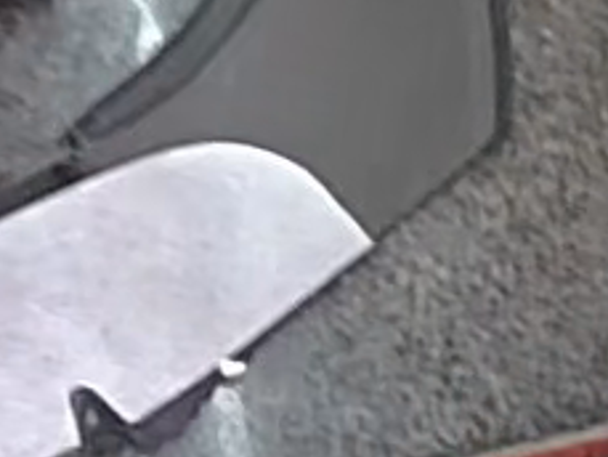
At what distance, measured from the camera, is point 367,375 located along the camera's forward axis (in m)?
0.41

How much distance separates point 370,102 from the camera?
41.7 centimetres

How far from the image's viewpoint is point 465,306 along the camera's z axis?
417mm

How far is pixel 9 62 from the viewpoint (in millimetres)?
427

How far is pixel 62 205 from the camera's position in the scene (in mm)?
406

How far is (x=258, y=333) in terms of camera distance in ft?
1.33

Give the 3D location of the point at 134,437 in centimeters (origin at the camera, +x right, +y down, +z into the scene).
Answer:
(-4.5, 5.5, 40.2)

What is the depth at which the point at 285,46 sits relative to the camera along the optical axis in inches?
16.48

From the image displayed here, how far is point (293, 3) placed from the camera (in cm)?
42.1

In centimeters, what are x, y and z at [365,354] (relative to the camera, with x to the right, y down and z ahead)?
(1.6, 3.4, 41.3)

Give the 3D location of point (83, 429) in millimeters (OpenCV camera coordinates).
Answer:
(-58, 53, 401)

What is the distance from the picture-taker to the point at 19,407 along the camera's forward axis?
0.40 meters
